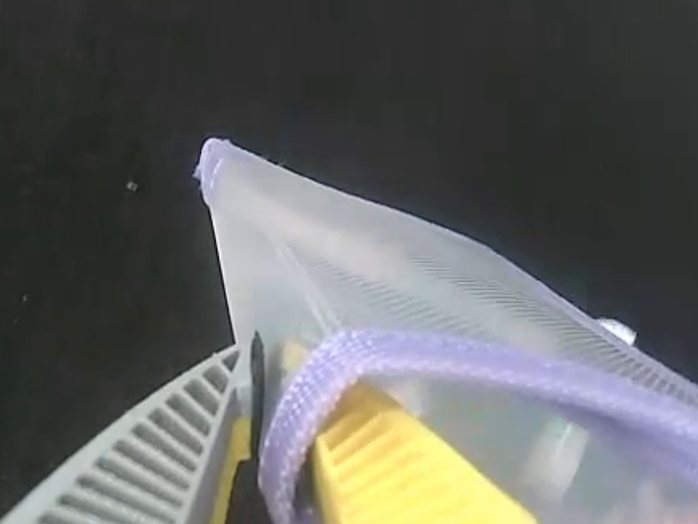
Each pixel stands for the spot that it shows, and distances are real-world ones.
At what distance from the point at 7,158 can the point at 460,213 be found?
19.3 cm

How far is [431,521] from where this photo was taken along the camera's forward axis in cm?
9.1

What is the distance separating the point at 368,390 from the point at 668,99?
32.9 centimetres

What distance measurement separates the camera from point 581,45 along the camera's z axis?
374mm

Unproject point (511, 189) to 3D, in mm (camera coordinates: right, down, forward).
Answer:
(77, -35, 349)

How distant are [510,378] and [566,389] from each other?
1.3cm

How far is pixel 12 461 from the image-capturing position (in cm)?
26.8

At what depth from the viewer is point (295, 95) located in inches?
12.74

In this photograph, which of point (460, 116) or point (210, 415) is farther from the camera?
point (460, 116)

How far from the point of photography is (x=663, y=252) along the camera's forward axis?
1.211ft

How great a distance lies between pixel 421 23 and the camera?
0.35 meters

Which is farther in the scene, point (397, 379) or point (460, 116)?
point (460, 116)

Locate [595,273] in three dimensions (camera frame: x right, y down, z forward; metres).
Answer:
(0.119, 0.005, 0.355)

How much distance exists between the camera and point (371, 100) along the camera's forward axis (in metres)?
0.33

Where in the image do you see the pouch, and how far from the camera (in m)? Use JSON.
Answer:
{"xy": [484, 353], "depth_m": 0.129}

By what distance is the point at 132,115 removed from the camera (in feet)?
0.99

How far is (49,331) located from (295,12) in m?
0.17

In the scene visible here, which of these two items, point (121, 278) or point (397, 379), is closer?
point (397, 379)
